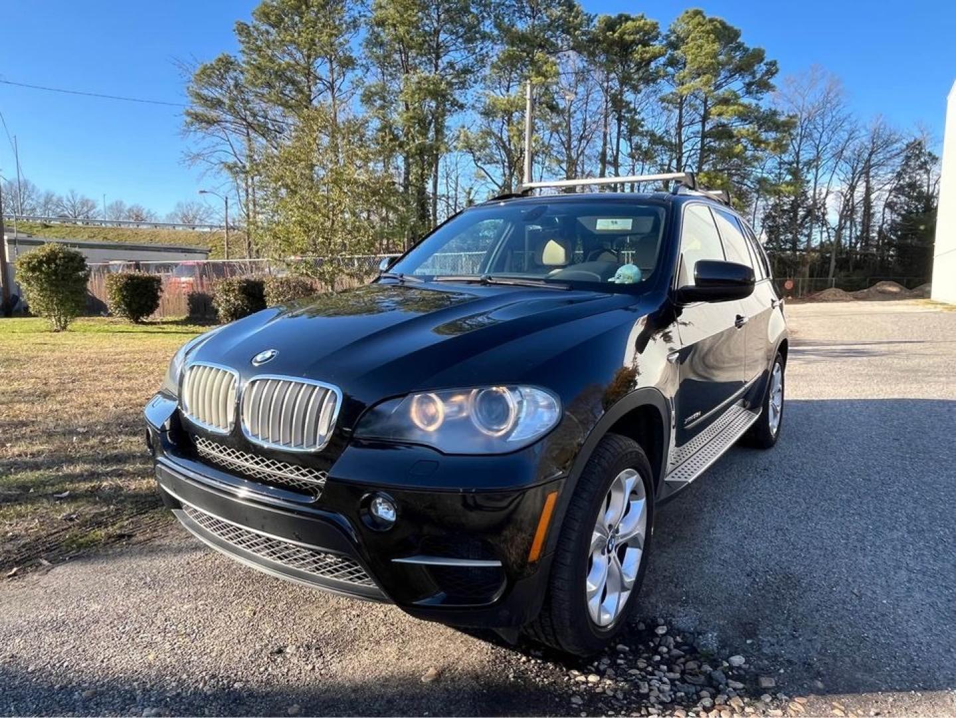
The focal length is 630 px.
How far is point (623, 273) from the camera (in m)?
3.12
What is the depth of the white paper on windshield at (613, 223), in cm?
346.7
